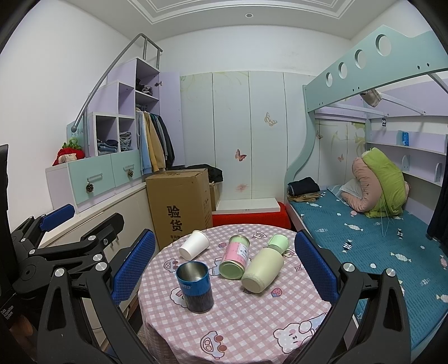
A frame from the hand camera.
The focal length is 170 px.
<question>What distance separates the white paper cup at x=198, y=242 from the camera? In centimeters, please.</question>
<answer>51.6cm</answer>
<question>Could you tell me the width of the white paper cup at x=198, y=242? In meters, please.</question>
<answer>0.060m</answer>
